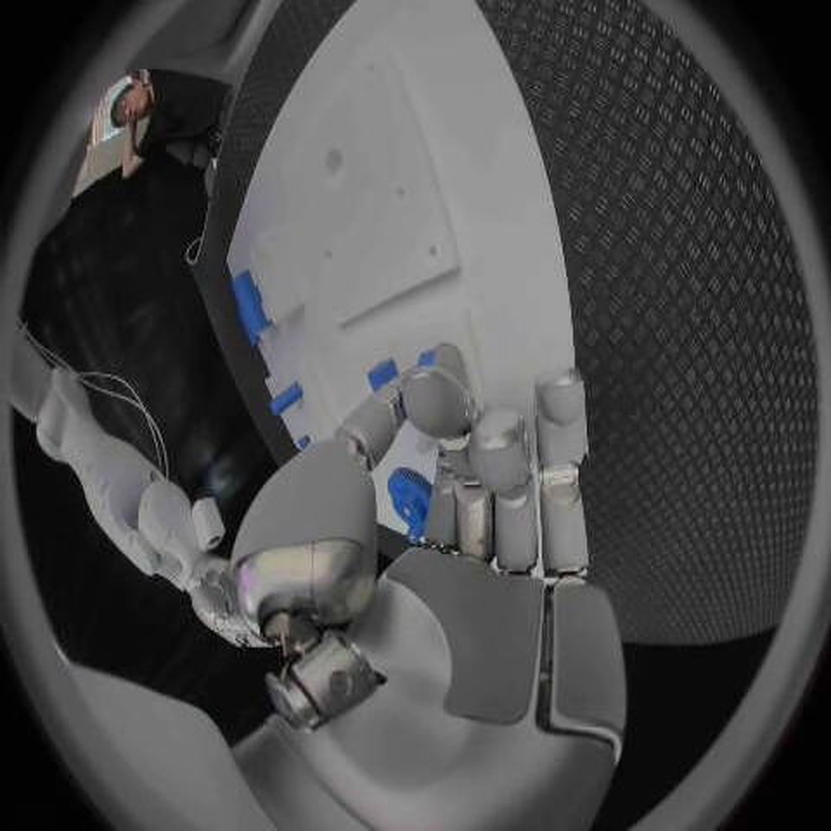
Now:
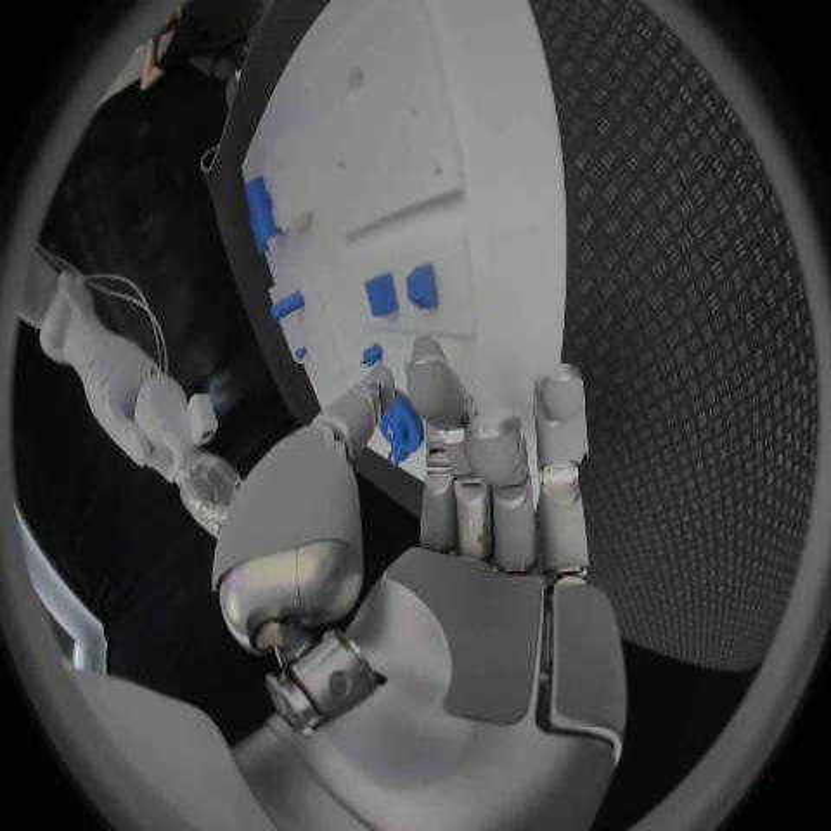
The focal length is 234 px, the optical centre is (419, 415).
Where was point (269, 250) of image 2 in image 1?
[261, 342]
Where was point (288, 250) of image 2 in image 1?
[281, 342]
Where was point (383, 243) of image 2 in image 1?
[380, 329]
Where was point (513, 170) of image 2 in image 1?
[506, 238]
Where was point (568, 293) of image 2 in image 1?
[574, 349]
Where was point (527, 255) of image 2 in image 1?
[530, 321]
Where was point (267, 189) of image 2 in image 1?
[255, 282]
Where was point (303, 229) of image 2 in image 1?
[295, 320]
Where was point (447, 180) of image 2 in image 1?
[442, 261]
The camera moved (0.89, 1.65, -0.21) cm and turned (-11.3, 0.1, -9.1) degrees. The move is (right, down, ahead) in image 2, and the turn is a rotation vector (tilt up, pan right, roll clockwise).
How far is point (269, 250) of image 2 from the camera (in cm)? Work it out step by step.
Same point in image 1: (261, 342)
Lens distortion: too large to triangulate
Depth ≈ 26.7 cm
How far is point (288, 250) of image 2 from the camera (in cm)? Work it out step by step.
Same point in image 1: (281, 342)
Lens distortion: too large to triangulate
Depth ≈ 23.4 cm
